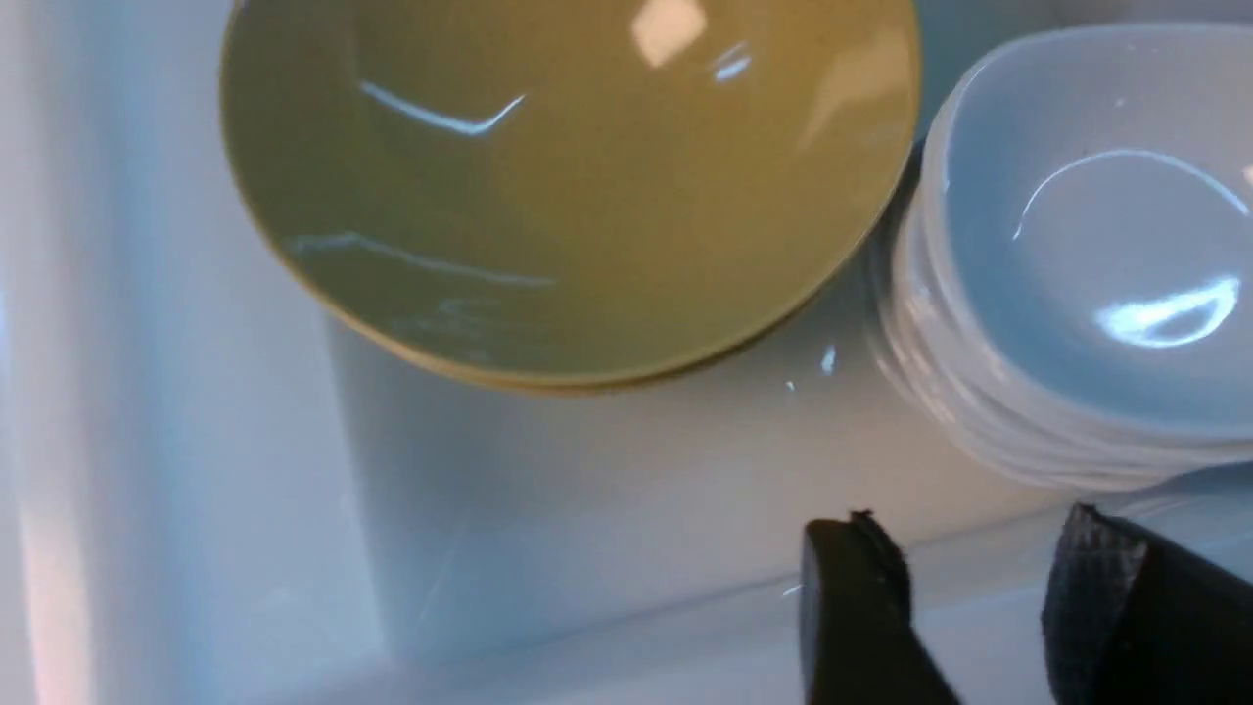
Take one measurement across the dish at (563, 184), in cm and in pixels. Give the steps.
Physical size ~ 20.4 cm
Edges: (243, 195), (889, 195)
Size in pixels = 889 - 243 = 646 px
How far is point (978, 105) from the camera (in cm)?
25.7
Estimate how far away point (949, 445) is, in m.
0.340
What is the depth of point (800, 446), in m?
0.347
